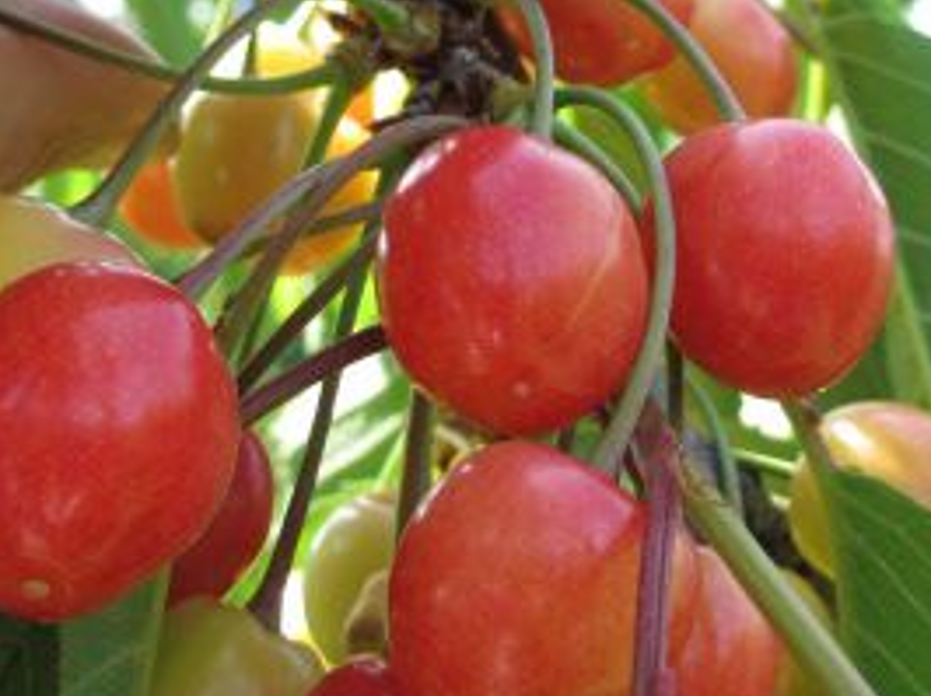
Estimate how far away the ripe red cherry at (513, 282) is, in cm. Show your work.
Endpoints: (509, 126), (509, 438)
True span: about 2.2 cm
Apparent span = 438 - 126 = 312 px
Focal length: about 1940 px
Depth = focal length * true span / apparent span = 1940 * 2.2 / 312 = 13.7 cm
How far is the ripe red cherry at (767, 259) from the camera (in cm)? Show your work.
Endpoints: (781, 118), (781, 401)
True span: about 2.2 cm
Apparent span = 401 - 118 = 283 px
Depth = focal length * true span / apparent span = 1940 * 2.2 / 283 = 15.1 cm
